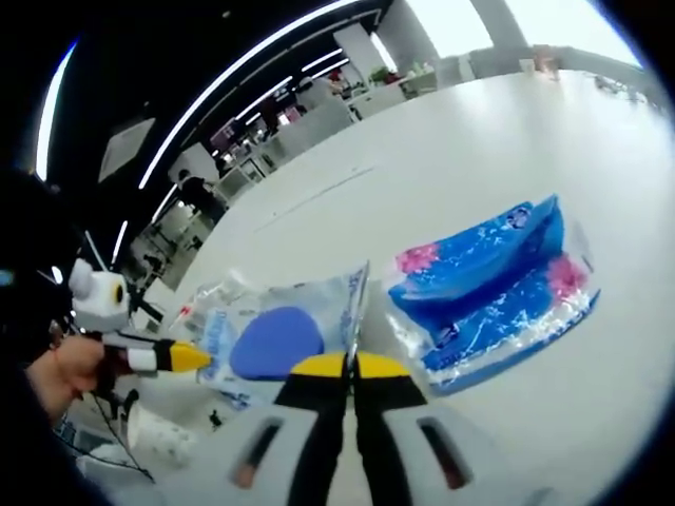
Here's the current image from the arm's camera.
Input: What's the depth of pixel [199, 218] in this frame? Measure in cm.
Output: 341.7 centimeters
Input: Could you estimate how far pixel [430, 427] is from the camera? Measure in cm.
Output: 5.2 centimeters
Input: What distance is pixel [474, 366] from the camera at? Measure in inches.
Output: 3.8 inches
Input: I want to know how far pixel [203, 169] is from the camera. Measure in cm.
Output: 470.4 centimeters
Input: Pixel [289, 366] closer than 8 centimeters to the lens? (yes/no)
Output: no
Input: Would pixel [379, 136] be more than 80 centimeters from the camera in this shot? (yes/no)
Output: no
